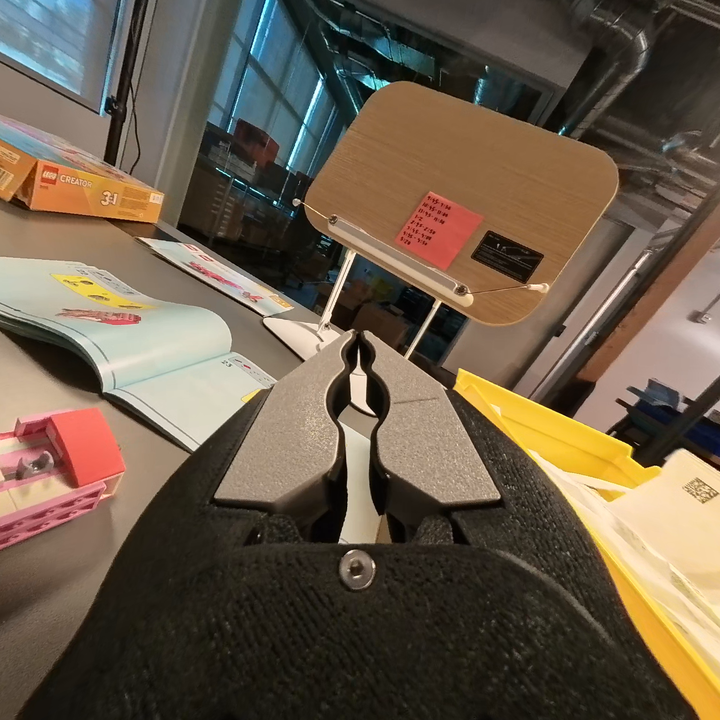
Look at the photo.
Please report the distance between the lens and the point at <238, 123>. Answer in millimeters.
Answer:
3500 millimeters.
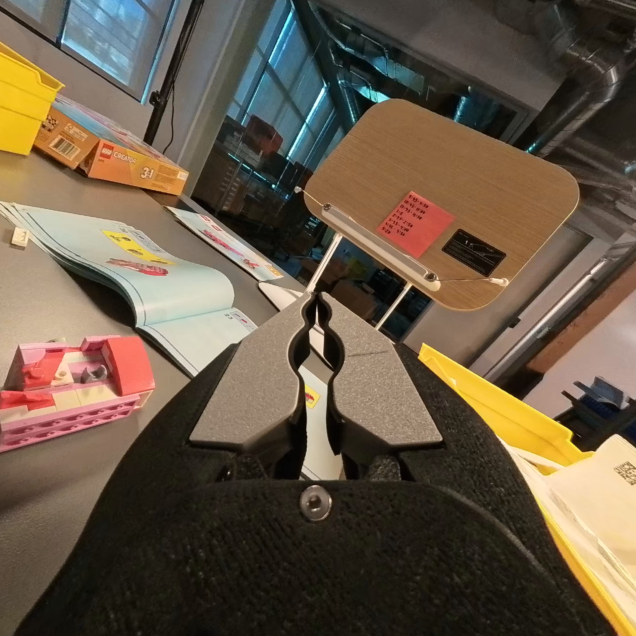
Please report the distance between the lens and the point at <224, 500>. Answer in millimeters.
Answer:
51 millimeters.
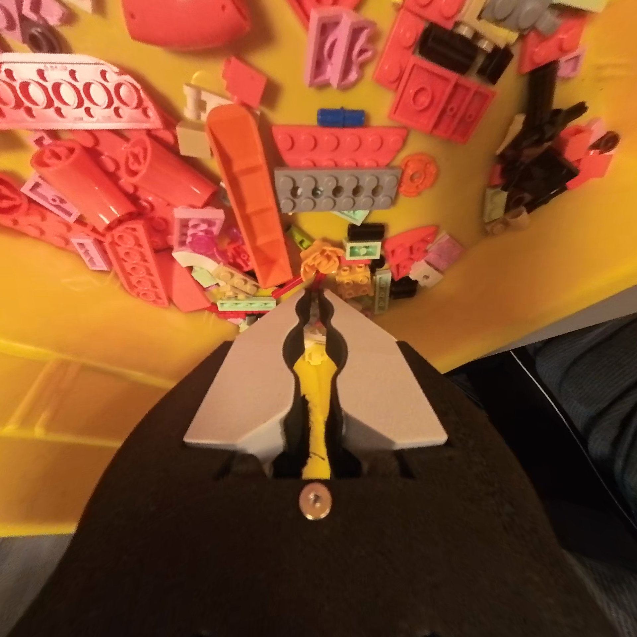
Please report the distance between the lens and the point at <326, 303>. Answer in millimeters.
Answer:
122 millimeters.
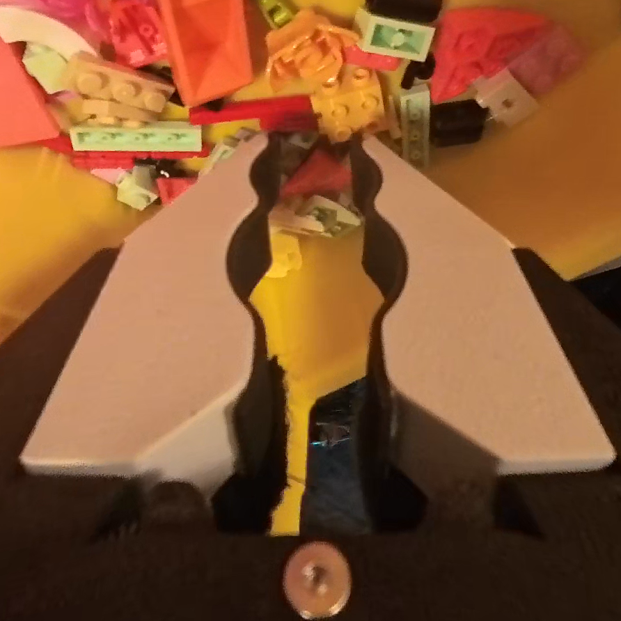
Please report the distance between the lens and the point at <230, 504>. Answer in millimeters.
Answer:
139 millimeters.
